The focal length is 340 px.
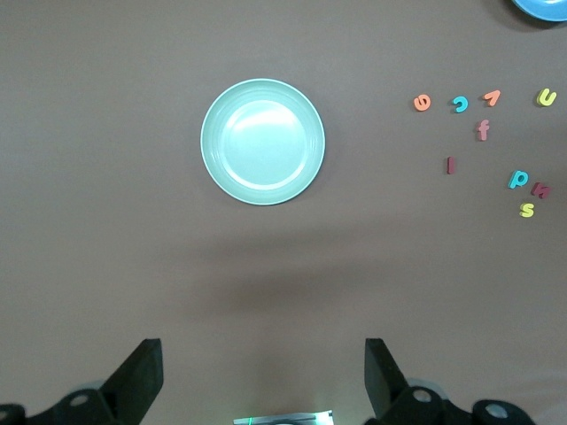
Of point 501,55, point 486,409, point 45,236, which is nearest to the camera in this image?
point 486,409

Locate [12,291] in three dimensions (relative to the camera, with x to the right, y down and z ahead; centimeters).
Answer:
(-48.7, 13.4, 60.6)

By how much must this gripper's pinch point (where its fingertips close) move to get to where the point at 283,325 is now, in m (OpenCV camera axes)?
(0.006, 0.137, 0.462)

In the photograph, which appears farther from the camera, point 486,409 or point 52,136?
point 52,136

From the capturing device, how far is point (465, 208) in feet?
1.947

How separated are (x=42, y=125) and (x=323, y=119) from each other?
0.459 m

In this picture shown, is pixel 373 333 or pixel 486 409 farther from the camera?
pixel 373 333

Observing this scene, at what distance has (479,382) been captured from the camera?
2.146 ft

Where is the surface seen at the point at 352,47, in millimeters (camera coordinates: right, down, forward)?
(105, -269, 543)

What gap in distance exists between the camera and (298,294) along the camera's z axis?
616mm

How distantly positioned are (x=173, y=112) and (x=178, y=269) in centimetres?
26.8

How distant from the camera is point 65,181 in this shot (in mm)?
573

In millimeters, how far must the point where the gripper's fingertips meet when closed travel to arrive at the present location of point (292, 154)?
435

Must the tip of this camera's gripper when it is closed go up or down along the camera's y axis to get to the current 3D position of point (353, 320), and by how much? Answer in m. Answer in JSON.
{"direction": "down", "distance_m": 0.127}

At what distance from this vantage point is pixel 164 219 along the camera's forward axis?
1.927ft

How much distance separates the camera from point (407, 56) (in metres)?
0.547

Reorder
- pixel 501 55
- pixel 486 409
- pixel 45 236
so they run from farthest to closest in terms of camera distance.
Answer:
pixel 45 236 → pixel 501 55 → pixel 486 409

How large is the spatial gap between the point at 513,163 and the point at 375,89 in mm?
270

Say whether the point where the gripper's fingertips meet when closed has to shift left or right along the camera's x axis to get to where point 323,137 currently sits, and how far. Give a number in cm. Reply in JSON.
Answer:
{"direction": "right", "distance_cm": 7.0}

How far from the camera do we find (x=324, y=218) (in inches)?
23.30

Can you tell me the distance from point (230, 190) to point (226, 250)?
0.108 m

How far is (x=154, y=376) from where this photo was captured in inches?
5.63

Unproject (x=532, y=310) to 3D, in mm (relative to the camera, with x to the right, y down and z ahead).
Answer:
(455, 174, 629)

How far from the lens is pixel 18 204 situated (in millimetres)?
578

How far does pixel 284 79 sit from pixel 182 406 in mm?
628

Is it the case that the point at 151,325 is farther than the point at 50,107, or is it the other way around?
the point at 151,325

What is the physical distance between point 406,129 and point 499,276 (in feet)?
1.044
